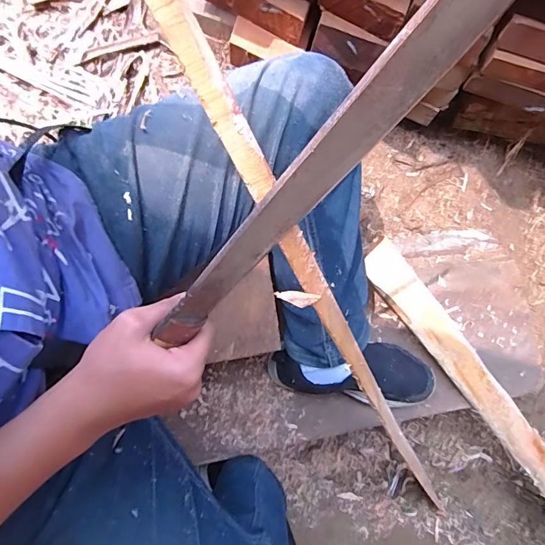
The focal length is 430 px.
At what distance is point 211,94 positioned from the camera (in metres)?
0.215

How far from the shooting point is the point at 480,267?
779 millimetres

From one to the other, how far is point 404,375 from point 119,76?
79.5 cm

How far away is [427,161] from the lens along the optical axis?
881 mm

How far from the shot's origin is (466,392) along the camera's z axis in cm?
71.3

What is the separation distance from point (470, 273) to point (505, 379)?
19.7 cm

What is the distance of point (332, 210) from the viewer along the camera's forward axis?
532 mm

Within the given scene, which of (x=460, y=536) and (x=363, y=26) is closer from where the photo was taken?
(x=363, y=26)

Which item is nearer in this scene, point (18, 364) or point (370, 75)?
point (370, 75)

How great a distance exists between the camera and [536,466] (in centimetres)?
74.3

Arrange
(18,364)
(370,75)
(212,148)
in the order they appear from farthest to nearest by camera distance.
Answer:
(212,148), (18,364), (370,75)

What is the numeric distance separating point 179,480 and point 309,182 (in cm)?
36.0

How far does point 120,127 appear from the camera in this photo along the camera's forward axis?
0.460 meters

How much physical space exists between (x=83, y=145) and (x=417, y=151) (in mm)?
667

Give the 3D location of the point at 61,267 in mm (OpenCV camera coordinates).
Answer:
(-185, -5, 388)

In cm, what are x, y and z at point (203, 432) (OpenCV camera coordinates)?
(-11.3, 26.3, 71.5)

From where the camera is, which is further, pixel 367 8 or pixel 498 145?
pixel 498 145

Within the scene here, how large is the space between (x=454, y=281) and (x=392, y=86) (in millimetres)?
638

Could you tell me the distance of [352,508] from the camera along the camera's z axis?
86.2 cm

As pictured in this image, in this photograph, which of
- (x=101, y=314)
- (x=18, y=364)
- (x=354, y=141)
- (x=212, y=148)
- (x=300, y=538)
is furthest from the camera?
(x=300, y=538)

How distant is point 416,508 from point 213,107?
905mm

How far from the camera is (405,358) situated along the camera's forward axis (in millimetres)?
695

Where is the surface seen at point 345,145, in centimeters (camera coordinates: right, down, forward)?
(4.0, -6.9, 23.0)
